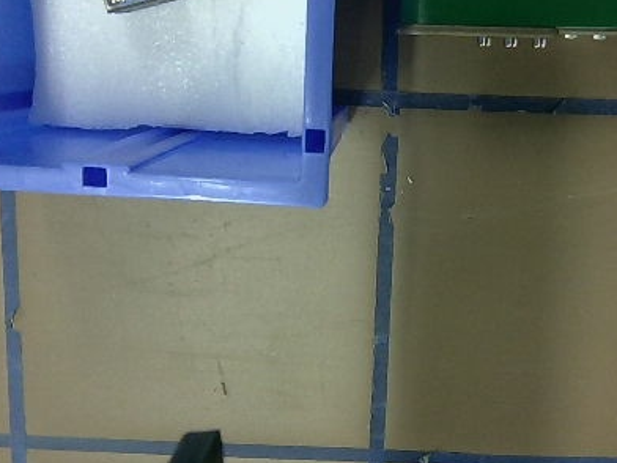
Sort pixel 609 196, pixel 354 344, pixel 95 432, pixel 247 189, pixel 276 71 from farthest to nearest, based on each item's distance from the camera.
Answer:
pixel 95 432 → pixel 354 344 → pixel 609 196 → pixel 276 71 → pixel 247 189

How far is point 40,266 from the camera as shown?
484mm

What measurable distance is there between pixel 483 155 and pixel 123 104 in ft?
0.700

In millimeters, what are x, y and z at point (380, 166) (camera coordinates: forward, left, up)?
(447, -44, 40)

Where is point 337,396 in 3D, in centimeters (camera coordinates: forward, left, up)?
(48.6, -2.0, -10.7)

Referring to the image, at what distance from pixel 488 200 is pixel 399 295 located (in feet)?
0.272

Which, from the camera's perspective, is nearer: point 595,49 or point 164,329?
point 595,49

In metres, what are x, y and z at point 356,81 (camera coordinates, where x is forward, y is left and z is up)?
(0.436, -0.029, 0.091)

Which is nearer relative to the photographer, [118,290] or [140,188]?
[140,188]

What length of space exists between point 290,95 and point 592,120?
0.602 feet

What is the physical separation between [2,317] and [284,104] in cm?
23.6

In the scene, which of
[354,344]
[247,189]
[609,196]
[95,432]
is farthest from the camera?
[95,432]

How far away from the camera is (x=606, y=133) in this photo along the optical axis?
1.402ft

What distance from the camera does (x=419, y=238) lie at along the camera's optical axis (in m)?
0.455

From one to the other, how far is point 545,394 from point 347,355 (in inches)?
5.20

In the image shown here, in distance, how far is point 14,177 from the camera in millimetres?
327

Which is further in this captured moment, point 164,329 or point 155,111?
point 164,329

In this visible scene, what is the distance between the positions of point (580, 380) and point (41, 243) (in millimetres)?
355

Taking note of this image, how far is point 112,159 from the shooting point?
343 millimetres

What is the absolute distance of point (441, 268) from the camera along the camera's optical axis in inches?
18.05

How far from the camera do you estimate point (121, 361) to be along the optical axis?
1.621 ft

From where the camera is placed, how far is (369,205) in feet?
1.487

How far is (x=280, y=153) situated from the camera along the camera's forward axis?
0.375 meters
